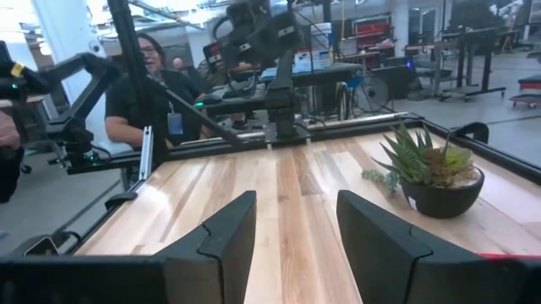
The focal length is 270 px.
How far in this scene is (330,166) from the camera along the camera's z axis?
0.600 metres

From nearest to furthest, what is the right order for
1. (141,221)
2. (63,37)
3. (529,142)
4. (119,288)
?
(119,288) → (141,221) → (529,142) → (63,37)

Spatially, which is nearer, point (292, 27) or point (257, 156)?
point (292, 27)

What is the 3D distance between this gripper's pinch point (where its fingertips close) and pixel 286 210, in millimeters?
362

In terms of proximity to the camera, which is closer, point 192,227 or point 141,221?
point 192,227

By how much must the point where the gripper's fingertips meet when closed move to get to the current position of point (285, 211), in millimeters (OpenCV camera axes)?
(13, 78, 352)

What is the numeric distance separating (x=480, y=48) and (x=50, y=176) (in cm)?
600.5

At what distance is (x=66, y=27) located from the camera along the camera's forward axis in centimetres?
330.3

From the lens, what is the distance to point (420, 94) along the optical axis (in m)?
4.060

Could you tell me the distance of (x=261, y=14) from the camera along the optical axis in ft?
1.618

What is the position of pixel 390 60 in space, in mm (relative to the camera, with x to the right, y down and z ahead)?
(1815, -1432, 4177)

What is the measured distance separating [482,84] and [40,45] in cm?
578.0

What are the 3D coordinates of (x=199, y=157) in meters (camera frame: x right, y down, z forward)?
(-0.206, 0.010, 0.786)

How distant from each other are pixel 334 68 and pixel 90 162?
108.9cm

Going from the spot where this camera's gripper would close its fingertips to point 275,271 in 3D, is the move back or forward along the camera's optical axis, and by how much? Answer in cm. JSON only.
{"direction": "forward", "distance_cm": 22.8}

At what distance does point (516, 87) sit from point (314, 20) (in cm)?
348.1

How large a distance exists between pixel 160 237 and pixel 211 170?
0.263 m

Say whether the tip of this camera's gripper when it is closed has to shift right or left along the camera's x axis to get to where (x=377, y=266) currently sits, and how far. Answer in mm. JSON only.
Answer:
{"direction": "right", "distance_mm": 18}

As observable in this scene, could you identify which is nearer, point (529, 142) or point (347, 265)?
point (347, 265)

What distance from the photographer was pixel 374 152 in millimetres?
641

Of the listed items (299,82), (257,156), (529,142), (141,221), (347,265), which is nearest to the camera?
(347,265)

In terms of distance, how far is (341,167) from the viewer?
0.591 metres

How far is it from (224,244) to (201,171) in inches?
25.11

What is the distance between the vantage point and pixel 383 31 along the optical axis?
13.517 ft

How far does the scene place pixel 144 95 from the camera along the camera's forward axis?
2.371 feet

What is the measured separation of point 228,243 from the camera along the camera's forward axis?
0.064 m

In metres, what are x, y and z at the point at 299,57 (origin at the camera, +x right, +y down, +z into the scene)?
(0.141, -0.479, 1.366)
